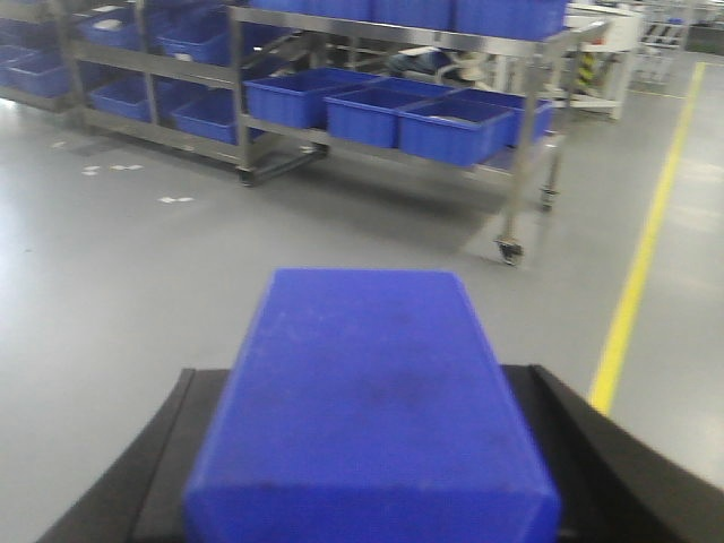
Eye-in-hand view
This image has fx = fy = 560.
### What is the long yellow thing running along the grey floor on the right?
It is a yellow line marked on the floor.

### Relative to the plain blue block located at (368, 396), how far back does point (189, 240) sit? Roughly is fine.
2.3 m

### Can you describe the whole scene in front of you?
A plain blue block-shaped object is close to the camera, with black gripper parts on either side of it. Beyond it is a shiny grey floor with a yellow line along the right. Metal shelves on wheels holding blue bins stand in the background.

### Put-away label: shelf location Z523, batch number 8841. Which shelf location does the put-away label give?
The label gives shelf location Z523.

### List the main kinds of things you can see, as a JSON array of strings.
["blue block-shaped object", "black gripper parts", "blue bins", "metal shelves", "wheels", "yellow floor line", "grey floor"]

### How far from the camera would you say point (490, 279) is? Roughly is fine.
2.1 m

